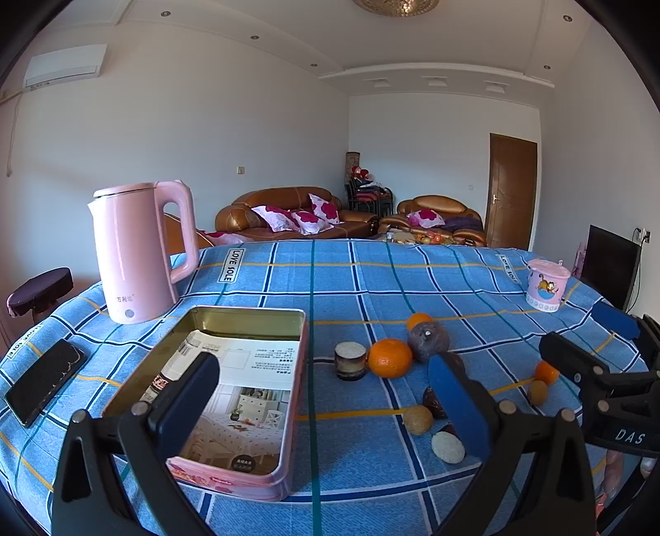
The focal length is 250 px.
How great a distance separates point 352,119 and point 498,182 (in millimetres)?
2859

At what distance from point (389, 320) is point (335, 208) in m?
3.174

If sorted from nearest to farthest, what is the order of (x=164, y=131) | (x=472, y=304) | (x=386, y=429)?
(x=386, y=429) < (x=472, y=304) < (x=164, y=131)

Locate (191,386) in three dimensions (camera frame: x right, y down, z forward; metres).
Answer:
(-0.049, 0.039, 0.079)

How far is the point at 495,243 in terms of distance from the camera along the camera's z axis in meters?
3.451

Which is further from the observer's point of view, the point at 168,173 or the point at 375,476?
the point at 168,173

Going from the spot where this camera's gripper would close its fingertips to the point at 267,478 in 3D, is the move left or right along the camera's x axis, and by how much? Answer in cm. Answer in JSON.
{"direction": "left", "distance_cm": 3.0}

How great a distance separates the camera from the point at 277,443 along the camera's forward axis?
0.558 ft

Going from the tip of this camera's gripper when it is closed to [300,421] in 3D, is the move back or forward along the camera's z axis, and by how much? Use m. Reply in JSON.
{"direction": "forward", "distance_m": 0.065}

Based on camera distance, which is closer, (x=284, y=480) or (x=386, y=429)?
(x=284, y=480)

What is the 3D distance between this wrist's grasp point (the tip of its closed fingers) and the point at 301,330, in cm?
11.6

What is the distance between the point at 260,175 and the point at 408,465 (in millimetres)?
3131

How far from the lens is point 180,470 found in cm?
10.7

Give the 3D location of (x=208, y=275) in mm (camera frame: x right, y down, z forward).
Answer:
(-216, -13, 446)

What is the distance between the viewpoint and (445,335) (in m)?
0.252

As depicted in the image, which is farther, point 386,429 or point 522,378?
point 522,378

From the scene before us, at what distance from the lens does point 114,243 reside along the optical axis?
275 millimetres

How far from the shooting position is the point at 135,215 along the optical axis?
0.285 m

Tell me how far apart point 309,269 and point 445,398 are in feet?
1.274

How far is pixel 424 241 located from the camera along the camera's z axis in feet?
6.280

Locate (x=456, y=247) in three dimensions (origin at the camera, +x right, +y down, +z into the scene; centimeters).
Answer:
(30.7, -7.9, 51.6)

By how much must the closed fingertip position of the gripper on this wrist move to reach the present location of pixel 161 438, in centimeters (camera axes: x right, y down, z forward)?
(-5.0, 1.4, -7.5)

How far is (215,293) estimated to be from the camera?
0.407m

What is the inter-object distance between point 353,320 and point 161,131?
244.3cm

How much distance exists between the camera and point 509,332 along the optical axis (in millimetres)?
297

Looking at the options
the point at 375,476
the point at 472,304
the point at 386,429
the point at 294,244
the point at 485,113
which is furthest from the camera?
the point at 485,113

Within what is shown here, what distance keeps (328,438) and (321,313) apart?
20.5cm
